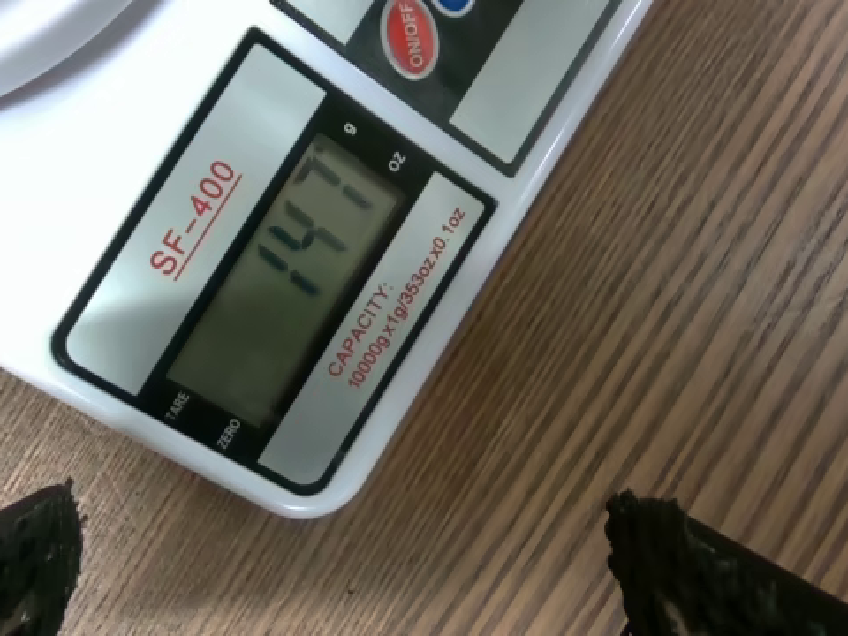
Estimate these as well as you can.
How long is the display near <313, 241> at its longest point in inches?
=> 2 inches.
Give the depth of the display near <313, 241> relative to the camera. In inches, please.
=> 4 inches.
